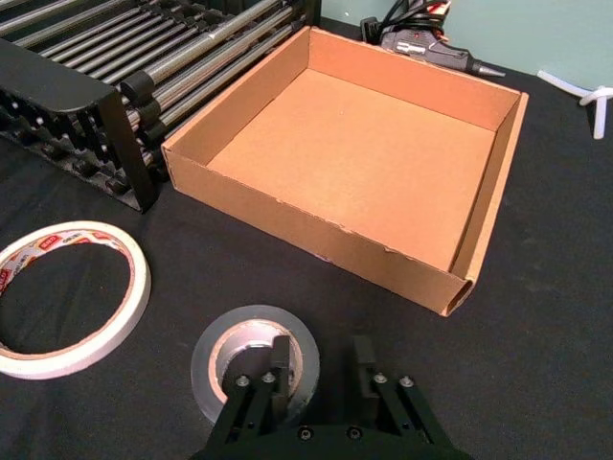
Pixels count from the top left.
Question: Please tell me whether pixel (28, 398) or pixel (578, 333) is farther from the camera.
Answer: pixel (578, 333)

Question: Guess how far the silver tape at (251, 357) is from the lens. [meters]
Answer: 0.192 m

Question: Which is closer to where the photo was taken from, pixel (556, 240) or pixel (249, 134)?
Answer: pixel (556, 240)

